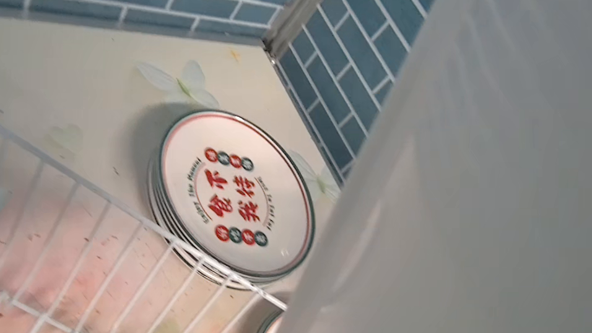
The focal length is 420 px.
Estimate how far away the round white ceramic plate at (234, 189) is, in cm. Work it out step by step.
Actual size ≈ 19.6 cm
Edge pixels: (180, 118), (292, 268)
Apparent size = sqrt((292 - 180)^2 + (268 - 118)^2) = 187 px
Depth = focal length * actual size / apparent size = 420 * 19.6 / 187 = 44.0 cm
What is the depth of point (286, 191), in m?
0.52
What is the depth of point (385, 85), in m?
0.66
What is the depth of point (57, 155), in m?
0.42
